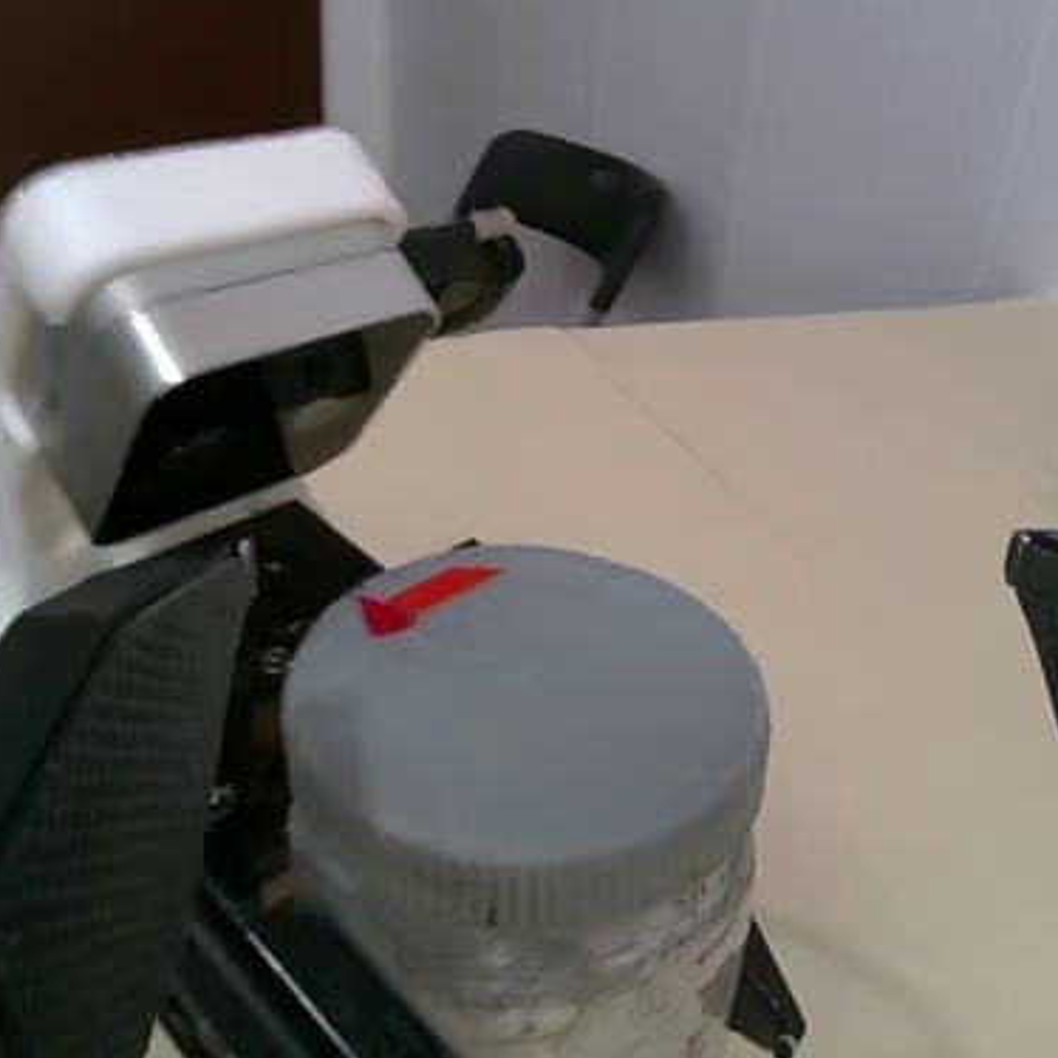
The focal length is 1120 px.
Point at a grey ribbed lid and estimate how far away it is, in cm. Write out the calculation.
Pixel: (524, 700)
Opposite edges: (287, 736), (765, 736)
Span in the image = 765 − 287 = 478 px
Real span ≈ 4.8 cm
Depth = focal length × real span / span in the image = 1120 × 4.8 / 478 = 11.2 cm
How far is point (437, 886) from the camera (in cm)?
9.9
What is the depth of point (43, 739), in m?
0.07
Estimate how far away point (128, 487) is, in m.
0.13
